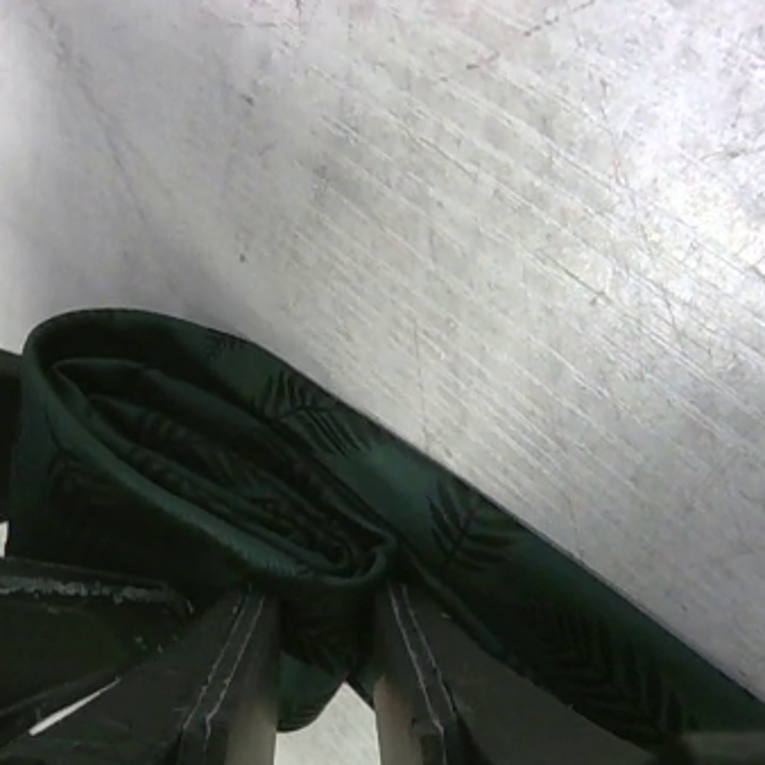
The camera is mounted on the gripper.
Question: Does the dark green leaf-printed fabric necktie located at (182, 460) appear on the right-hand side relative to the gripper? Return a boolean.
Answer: False

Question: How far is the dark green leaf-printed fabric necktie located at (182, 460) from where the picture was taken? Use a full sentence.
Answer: The camera is separated from the dark green leaf-printed fabric necktie located at (182, 460) by 154 mm.

